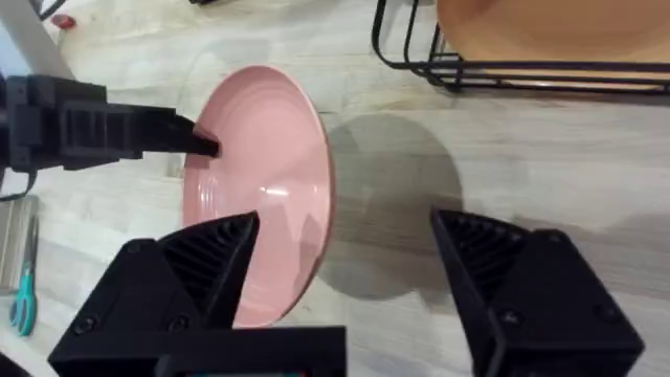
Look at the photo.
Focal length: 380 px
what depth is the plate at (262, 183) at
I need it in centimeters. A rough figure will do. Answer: Its depth is about 29 centimeters.
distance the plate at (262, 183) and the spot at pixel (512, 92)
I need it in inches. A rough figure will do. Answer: Somewhere around 9 inches.
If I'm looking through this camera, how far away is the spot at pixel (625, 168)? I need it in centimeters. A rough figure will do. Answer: 29 centimeters or so.
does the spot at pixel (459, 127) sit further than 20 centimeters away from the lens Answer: yes
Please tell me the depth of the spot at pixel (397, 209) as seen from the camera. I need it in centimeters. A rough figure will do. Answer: Close to 37 centimeters.
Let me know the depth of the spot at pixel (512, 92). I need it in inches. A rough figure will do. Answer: Close to 13 inches.
